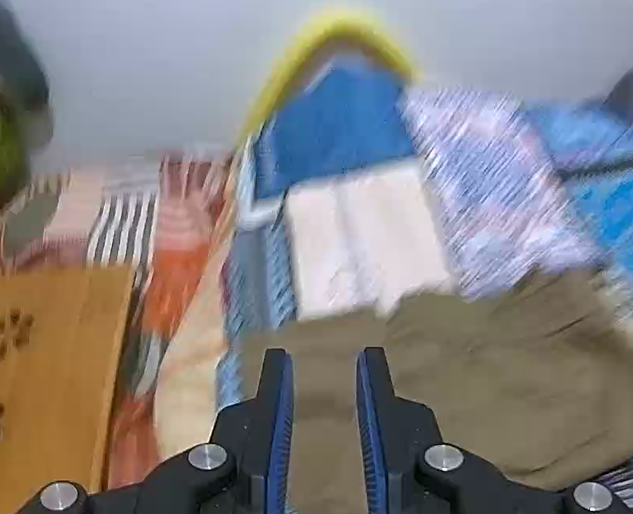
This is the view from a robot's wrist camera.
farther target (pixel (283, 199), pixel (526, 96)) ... pixel (526, 96)
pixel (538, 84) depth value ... 141 cm
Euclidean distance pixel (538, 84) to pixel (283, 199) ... 124 cm
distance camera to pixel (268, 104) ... 136 cm
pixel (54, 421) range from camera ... 42 cm
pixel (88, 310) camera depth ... 55 cm
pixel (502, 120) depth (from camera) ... 61 cm
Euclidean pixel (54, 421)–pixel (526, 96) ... 156 cm
